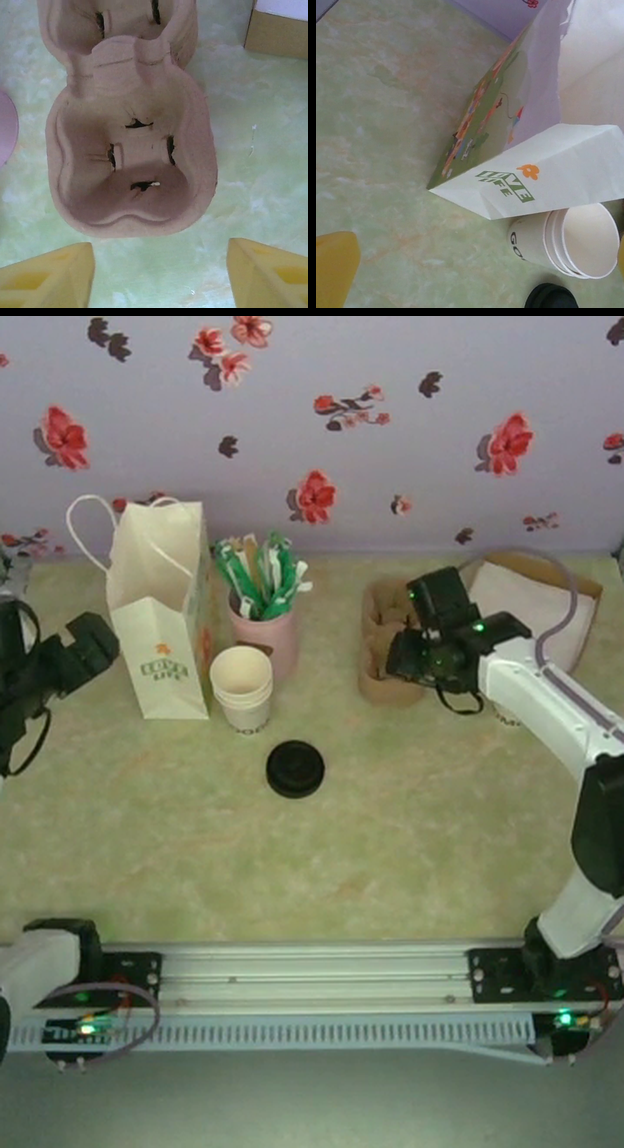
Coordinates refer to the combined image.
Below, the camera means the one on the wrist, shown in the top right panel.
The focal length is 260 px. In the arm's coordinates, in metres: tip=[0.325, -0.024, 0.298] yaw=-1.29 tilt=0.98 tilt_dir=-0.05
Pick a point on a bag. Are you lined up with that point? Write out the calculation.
Bag: pixel (565, 167)
Going straight down, the gripper lands at: (389, 246)
Gap right in the picture ≈ 0.114 m
Gap up in the picture ≈ 0.064 m
Picture right, in the arm's axes = (cos(yaw), sin(yaw)) = (cos(-1.29), sin(-1.29)) = (0.277, -0.961)
Picture up, in the arm's axes = (-sin(yaw), cos(yaw)) = (0.961, 0.277)
Move = gap right × picture right + gap up × picture up = 0.114 × (0.277, -0.961) + 0.064 × (0.961, 0.277) = (0.093, -0.092) m
Goal = tip + move = (0.325, -0.024) + (0.093, -0.092) = (0.418, -0.116) m
Distance to move = √(0.093² + (-0.092)²) = 0.131 m
Lined up (within 0.02 m)? 0.131 ≥ 0.02, so no
